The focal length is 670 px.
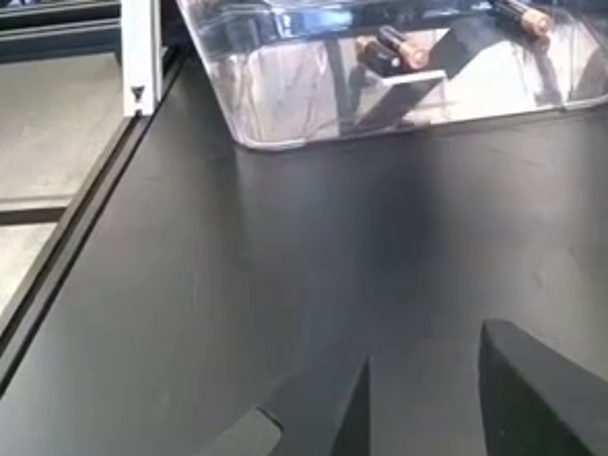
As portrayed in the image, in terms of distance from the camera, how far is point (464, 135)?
0.363m

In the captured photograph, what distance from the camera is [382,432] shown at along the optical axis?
22.8 centimetres

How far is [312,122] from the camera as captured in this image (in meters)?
0.370

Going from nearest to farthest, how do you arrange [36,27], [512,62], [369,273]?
1. [369,273]
2. [512,62]
3. [36,27]

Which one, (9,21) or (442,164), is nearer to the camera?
(442,164)

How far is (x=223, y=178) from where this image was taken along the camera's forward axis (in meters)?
0.373

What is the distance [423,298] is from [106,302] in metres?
0.143

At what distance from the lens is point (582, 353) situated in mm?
236

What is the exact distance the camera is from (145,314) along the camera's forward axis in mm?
299

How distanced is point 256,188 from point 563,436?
29.9 cm

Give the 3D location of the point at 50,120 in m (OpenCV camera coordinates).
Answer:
(-0.848, -0.360, 2.347)

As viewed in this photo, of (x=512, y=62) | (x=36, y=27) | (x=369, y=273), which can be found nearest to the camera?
(x=369, y=273)

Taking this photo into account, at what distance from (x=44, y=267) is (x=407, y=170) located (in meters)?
0.189

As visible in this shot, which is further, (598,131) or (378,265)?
(598,131)

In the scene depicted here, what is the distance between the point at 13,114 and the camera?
244.5 centimetres

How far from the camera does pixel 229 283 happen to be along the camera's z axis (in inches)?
11.98

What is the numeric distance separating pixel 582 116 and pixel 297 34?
0.161 m

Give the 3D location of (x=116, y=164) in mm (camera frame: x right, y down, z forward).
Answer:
(-109, -37, 405)

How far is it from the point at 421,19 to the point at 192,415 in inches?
8.39

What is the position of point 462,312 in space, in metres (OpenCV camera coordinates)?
(0.064, 0.034, 0.264)

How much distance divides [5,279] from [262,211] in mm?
1500

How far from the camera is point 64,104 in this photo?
243.6 centimetres
